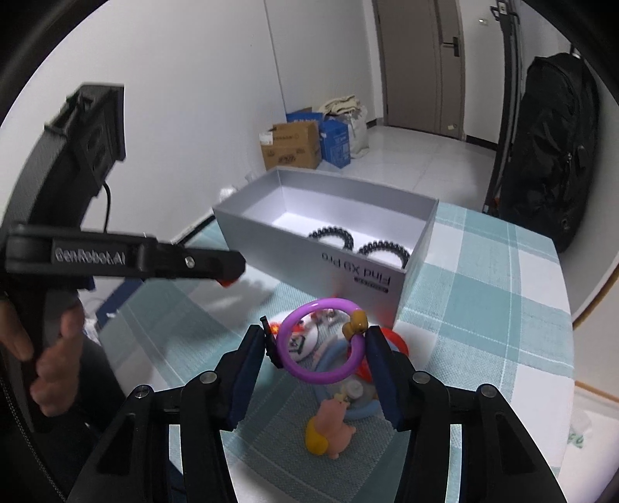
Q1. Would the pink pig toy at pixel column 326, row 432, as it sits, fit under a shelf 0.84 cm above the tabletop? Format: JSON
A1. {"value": false}

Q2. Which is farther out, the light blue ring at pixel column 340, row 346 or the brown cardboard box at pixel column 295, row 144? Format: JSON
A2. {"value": "brown cardboard box"}

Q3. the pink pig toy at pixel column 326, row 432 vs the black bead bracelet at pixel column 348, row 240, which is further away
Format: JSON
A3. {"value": "black bead bracelet"}

